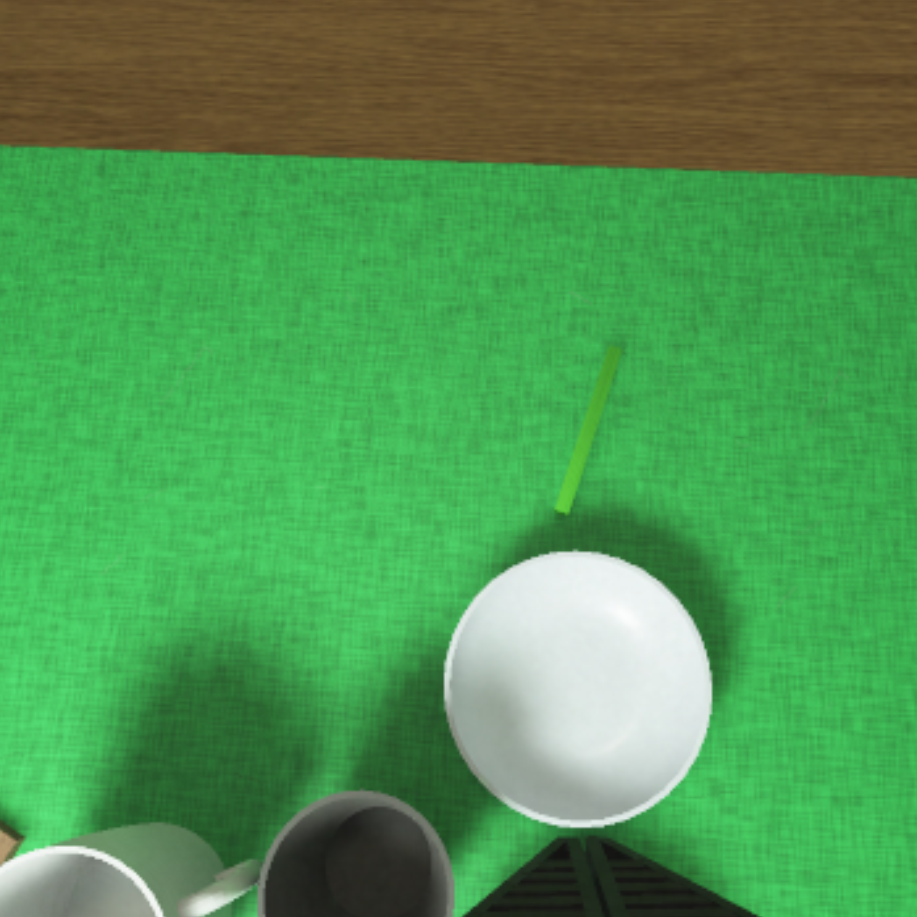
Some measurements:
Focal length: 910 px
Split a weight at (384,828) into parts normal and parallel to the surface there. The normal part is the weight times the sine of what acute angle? 90 degrees
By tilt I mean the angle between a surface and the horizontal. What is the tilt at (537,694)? 0 degrees
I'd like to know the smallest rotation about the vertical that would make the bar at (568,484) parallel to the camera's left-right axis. 71 degrees
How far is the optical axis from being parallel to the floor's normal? 14 degrees
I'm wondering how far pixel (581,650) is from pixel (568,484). 9.1 centimetres
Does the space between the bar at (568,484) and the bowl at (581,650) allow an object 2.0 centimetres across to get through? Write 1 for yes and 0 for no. 1
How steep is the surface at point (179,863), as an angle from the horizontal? 87 degrees
